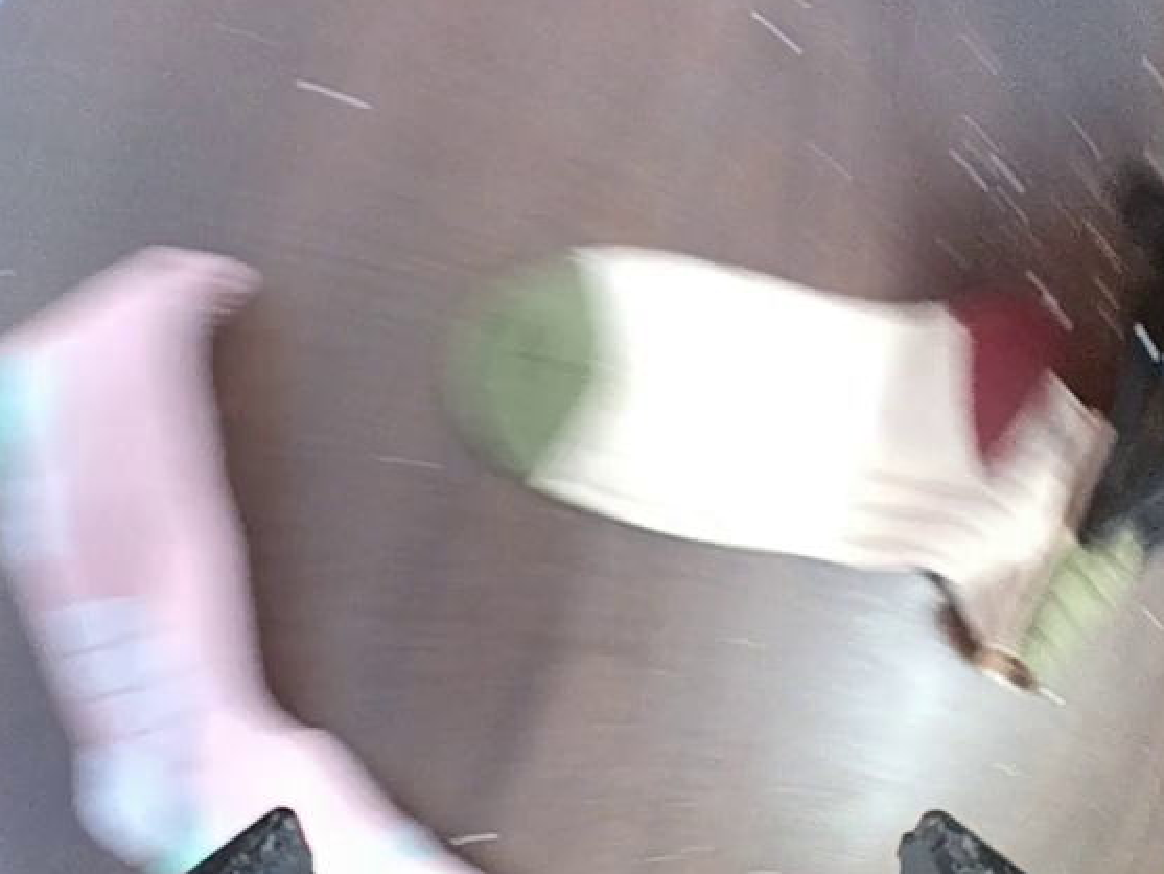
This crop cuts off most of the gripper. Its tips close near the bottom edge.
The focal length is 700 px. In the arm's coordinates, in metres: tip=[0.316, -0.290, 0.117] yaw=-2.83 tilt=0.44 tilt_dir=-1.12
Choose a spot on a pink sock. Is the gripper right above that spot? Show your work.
Pink sock: at (90, 404)
Spot straight below the gripper: (631, 682)
Offset right in the image ≈ -0.161 m
Offset up in the image ≈ 0.082 m
Image right, in the arm's axes = (cos(yaw), sin(yaw)) = (cos(-2.83), sin(-2.83)) = (-0.952, -0.307)
Image up, in the arm's axes = (-sin(yaw), cos(yaw)) = (0.307, -0.952)
Move = offset right × image right + offset up × image up = -0.161 × (-0.952, -0.307) + 0.082 × (0.307, -0.952) = (0.178, -0.029) m
Goal = tip + move = (0.316, -0.290) + (0.178, -0.029) = (0.494, -0.319) m
Distance to move = √(0.178² + (-0.029)²) = 0.180 m
Lined up (within 0.02 m)? 0.180 ≥ 0.02, so no
